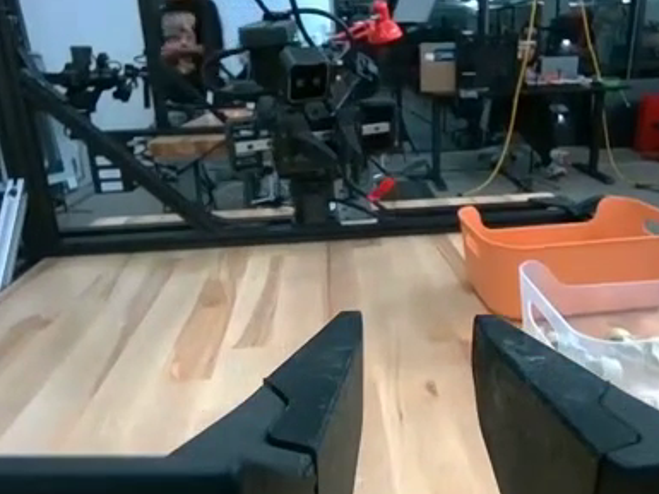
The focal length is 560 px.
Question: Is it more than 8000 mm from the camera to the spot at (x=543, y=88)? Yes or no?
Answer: No.

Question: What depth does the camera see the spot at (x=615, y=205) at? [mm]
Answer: 592

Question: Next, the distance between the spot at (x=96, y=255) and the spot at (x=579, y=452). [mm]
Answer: 779

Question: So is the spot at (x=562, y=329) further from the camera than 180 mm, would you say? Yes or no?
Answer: Yes.

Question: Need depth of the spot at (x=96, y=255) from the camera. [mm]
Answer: 766

